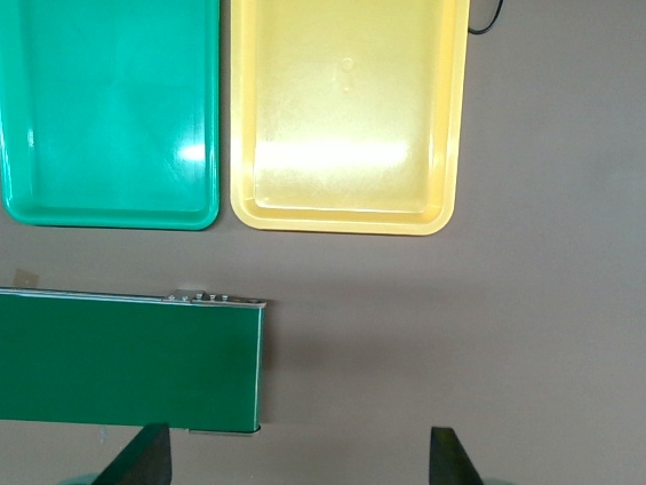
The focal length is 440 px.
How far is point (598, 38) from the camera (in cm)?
52.4
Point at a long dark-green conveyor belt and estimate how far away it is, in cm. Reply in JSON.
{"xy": [106, 356], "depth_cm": 49.7}
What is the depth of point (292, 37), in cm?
51.4
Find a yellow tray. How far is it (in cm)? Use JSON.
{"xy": [347, 113], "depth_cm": 53.0}
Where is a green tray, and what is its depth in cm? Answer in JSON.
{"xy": [106, 109], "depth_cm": 52.3}
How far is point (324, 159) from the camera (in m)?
0.538
